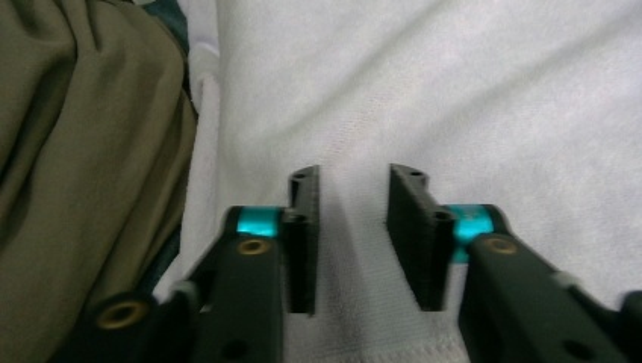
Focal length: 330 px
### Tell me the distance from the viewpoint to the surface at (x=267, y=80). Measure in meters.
0.153 m

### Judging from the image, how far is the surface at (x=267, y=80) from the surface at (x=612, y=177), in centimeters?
13.8 cm

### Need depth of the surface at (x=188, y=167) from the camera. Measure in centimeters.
22.5 cm

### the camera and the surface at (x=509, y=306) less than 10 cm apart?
Yes

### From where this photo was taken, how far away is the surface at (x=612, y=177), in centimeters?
11.1 cm

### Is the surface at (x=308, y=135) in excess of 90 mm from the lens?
Yes

